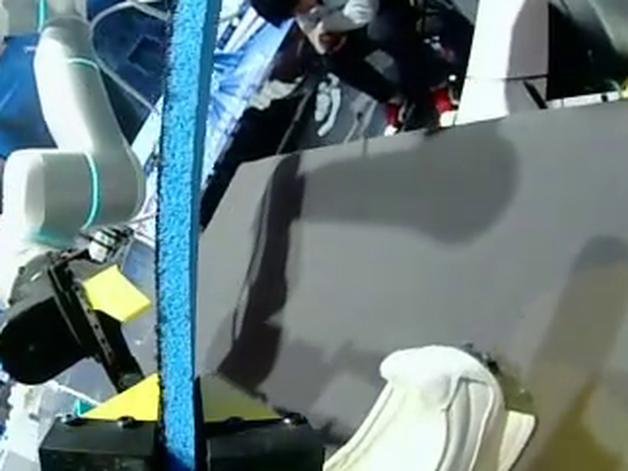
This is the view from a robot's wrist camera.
what depth is the insole at pixel (185, 154) at Answer: 6.7cm.
what depth is the shoe at pixel (428, 434) at Answer: 22.2cm.
what depth is pixel (393, 125) at Answer: 186.0cm.
